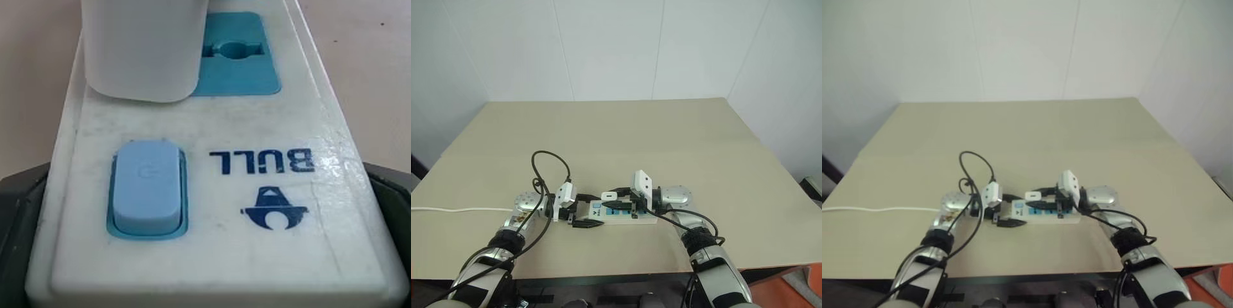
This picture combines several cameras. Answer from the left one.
- camera depth of the surface at 377,235: 0.080m.
- distance camera to the power strip seen at 252,212: 0.083m.
- the surface at 349,288 range from camera: 0.074m.
- camera range to the surface at 163,278: 0.073m.
- depth reading for the surface at 39,216: 0.081m.
